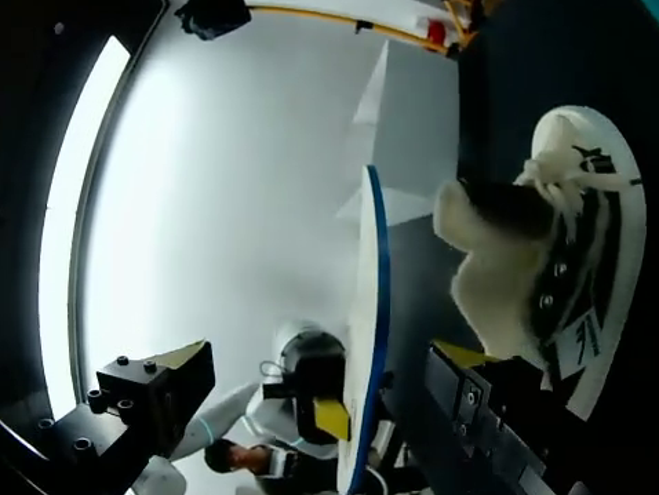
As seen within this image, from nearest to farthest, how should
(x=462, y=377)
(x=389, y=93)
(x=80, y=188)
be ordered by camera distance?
(x=462, y=377), (x=389, y=93), (x=80, y=188)

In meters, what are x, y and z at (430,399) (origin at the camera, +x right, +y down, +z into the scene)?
(0.142, 0.211, 0.349)

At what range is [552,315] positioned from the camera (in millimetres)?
116

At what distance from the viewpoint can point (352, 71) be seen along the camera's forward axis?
1.693m

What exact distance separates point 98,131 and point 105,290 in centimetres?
111.9

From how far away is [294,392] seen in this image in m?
0.266

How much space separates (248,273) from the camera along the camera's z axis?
5.375 ft

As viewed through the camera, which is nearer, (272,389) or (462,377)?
(462,377)

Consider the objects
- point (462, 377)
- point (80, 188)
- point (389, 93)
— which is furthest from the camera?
point (80, 188)

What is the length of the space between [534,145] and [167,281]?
1.846m

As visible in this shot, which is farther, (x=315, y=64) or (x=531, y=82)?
(x=315, y=64)

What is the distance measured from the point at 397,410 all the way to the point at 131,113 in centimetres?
225.8

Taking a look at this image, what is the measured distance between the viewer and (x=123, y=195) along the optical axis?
1.561m

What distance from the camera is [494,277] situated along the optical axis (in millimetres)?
179

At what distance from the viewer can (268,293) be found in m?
1.649

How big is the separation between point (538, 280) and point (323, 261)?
1.567 metres

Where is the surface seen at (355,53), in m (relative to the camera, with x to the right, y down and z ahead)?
(0.189, -1.352, 1.701)

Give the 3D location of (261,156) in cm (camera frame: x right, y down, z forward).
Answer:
(-40.3, -54.1, 164.0)

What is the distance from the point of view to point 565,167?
12.4 centimetres

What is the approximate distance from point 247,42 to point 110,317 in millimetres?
2158

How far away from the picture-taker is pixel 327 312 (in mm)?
1686

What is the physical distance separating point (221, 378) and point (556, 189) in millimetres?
1890

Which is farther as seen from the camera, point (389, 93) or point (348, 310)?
point (348, 310)
